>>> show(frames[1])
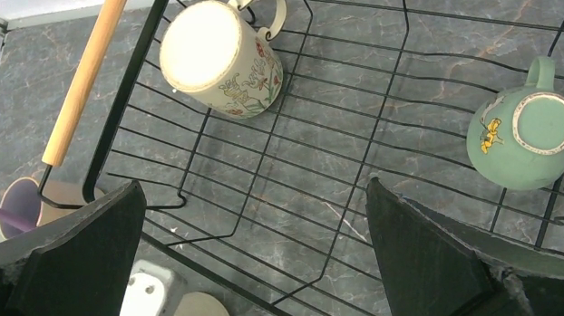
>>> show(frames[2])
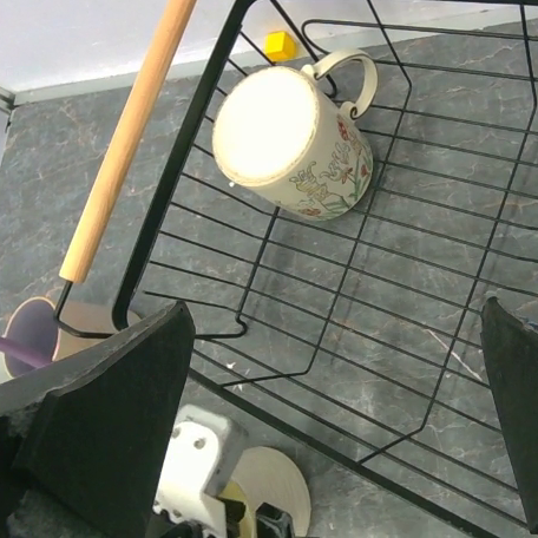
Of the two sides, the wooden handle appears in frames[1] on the left.
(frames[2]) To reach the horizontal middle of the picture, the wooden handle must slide right.
